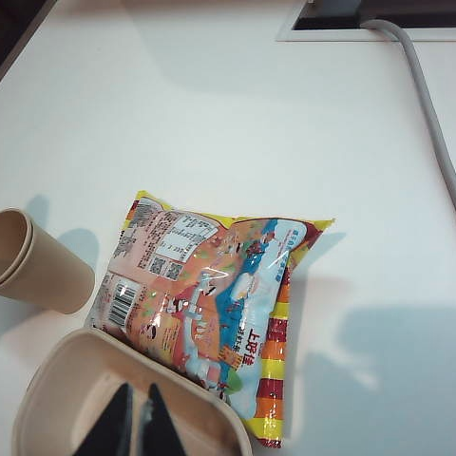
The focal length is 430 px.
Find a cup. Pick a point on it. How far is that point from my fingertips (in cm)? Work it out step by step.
Where the fingertips would meet: at (136, 394), depth: about 9.6 cm
Cup: at (9, 242), depth: about 39.7 cm
Ahead = object depth - fingertip depth = 39.7 - 9.6 = 30.1 cm
Right of the fingertips: about -14.4 cm
Down from the fingertips: about -2.2 cm
Distance = sqrt(ahead^2 + right^2 + down^2) = sqrt(30.1^2 + (-14.4)^2 + (-2.2)^2) = 33.4 cm
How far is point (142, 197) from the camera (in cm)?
38.6
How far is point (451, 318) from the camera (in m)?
0.26
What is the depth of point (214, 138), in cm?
43.2
